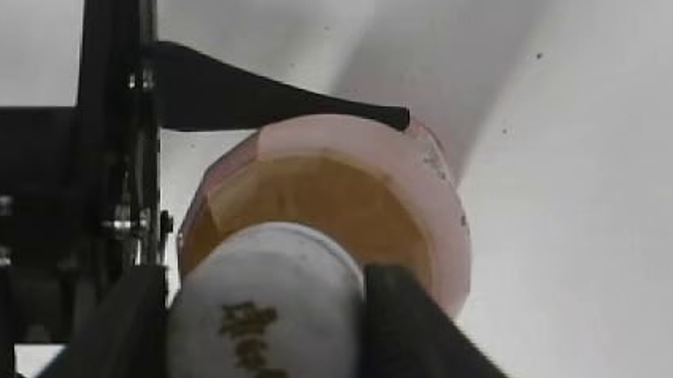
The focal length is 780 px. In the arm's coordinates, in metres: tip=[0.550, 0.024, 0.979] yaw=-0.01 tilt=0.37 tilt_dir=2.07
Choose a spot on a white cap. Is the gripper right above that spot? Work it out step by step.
White cap: at (265, 337)
Going straight down, the gripper lands at: (269, 324)
Error right in the picture ~ 0.002 m
Error up in the picture ~ 0.004 m
Picture right, in the arm's axes = (cos(yaw), sin(yaw)) = (cos(-0.01), sin(-0.01)) = (1.000, -0.010)
Picture up, in the arm's axes = (-sin(yaw), cos(yaw)) = (0.010, 1.000)
Move = error right * picture right + error up * picture up = 0.002 * (1.000, -0.010) + 0.004 * (0.010, 1.000) = (0.002, 0.004) m
Goal = tip + move = (0.550, 0.024) + (0.002, 0.004) = (0.552, 0.028) m
Length of the move = sqrt(0.002**2 + 0.004**2) = 0.004 m
Lined up (within 0.02 m)? 0.004 < 0.02, so yes
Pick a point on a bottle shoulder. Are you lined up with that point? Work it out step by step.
Bottle shoulder: at (399, 200)
Going straight down, the gripper lands at: (269, 324)
Error right in the picture ~ 0.020 m
Error up in the picture ~ 0.015 m
Picture right, in the arm's axes = (cos(yaw), sin(yaw)) = (cos(-0.01), sin(-0.01)) = (1.000, -0.010)
Picture up, in the arm's axes = (-sin(yaw), cos(yaw)) = (0.010, 1.000)
Move = error right * picture right + error up * picture up = 0.020 * (1.000, -0.010) + 0.015 * (0.010, 1.000) = (0.020, 0.015) m
Goal = tip + move = (0.550, 0.024) + (0.020, 0.015) = (0.570, 0.039) m
Length of the move = sqrt(0.020**2 + 0.015**2) = 0.025 m
Lined up (within 0.02 m)? 0.025 >= 0.02, so no
